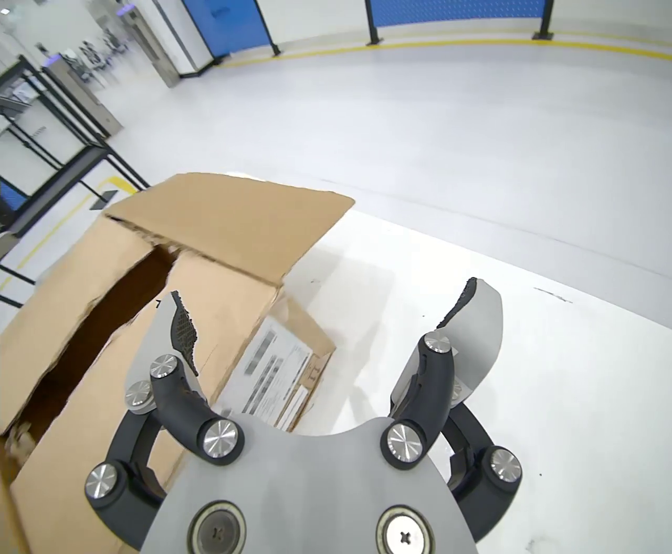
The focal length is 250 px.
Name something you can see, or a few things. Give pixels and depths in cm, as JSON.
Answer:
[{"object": "printed label", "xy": [273, 366], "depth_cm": 18.8}]

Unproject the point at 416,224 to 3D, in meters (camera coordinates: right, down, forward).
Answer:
(0.432, -0.200, 1.141)

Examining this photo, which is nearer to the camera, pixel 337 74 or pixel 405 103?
pixel 405 103

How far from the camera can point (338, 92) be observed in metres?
2.031

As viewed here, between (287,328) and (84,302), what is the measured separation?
0.216m

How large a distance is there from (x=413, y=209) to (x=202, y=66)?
4251 millimetres

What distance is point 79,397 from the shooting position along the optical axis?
17.6 cm

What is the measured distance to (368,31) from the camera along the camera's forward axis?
231.2 cm

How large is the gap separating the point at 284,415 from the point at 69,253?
32.0 cm

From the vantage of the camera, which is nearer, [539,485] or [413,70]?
[539,485]

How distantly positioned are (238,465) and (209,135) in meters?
2.882

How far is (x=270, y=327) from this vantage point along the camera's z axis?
0.171 metres

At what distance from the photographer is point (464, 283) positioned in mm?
283

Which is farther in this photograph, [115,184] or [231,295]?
[115,184]

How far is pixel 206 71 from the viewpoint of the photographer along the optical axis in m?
3.652

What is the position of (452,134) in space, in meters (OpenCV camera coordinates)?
(0.742, -0.760, 1.370)

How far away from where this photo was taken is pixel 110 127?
337.1cm

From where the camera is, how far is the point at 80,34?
298.5cm
